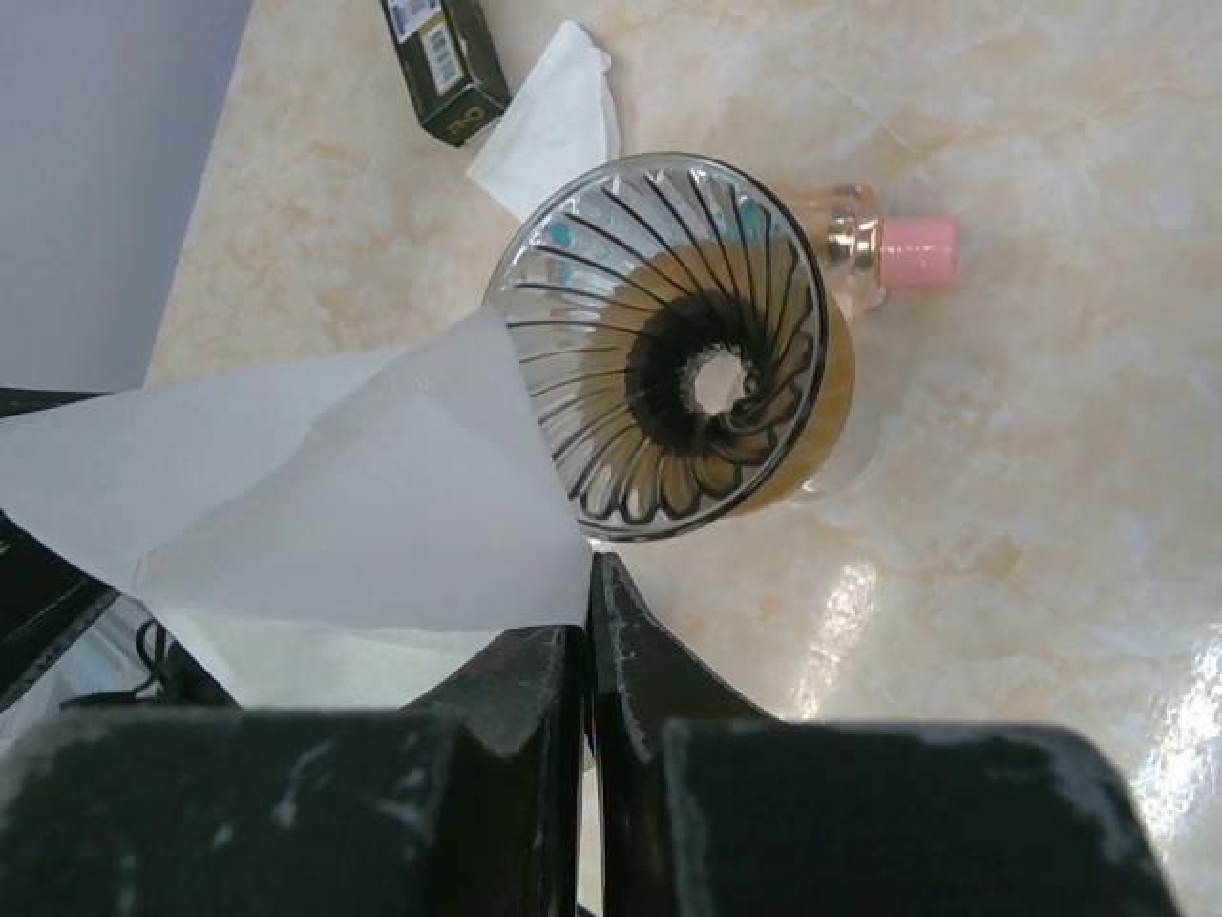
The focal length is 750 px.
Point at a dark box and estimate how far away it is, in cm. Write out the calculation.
Position in the image: (443, 42)
Edges: (404, 78), (493, 49)
Size in pixels = √((493 − 404)² + (78 − 49)²) = 94 px
Real size ≈ 6.1 cm
Depth = focal length × real size ÷ size in pixels = 750 × 6.1 ÷ 94 = 48.7 cm
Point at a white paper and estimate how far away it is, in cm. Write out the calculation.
Position in the image: (558, 132)
Edges: (511, 210), (610, 58)
Size in pixels = √((610 − 511)² + (210 − 58)²) = 181 px
Real size ≈ 10.8 cm
Depth = focal length × real size ÷ size in pixels = 750 × 10.8 ÷ 181 = 44.8 cm
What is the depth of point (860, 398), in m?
0.376
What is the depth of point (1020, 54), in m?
0.350
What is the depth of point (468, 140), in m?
0.499
